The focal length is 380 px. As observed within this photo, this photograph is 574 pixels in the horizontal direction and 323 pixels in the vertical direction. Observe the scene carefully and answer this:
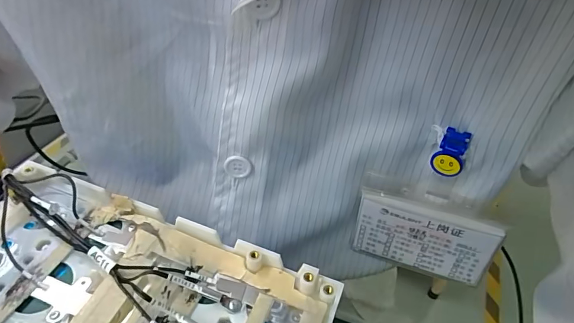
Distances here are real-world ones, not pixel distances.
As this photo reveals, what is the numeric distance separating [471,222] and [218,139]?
180 mm

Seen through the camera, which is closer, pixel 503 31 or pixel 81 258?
pixel 503 31

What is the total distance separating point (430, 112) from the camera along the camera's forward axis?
230 millimetres

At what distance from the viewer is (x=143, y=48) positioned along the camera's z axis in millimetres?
258

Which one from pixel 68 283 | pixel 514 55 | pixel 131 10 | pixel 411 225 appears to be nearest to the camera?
pixel 514 55

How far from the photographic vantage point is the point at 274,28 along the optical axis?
0.223 metres

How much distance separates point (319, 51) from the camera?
0.219m

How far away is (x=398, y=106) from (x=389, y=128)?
18mm

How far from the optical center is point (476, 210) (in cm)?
24.4

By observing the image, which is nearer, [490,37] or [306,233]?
[490,37]

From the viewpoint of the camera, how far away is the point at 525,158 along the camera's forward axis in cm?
20.3

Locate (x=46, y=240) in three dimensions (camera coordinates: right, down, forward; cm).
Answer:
(-15.1, 5.0, 24.0)

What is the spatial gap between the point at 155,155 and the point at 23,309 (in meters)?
0.127

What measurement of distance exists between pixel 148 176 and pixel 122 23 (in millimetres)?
118

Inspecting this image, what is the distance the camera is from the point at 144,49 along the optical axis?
0.259m

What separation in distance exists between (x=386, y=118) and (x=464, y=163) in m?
0.054

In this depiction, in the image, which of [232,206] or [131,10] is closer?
[131,10]

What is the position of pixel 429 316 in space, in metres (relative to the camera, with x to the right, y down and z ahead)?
(0.444, 0.483, 1.184)

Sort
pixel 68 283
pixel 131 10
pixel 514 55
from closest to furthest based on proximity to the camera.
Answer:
1. pixel 514 55
2. pixel 68 283
3. pixel 131 10

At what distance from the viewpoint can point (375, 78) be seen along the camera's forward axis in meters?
0.237

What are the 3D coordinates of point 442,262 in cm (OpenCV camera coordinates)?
(11.4, 7.4, 27.9)

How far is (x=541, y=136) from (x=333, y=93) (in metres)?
0.119

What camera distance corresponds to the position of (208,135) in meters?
0.277
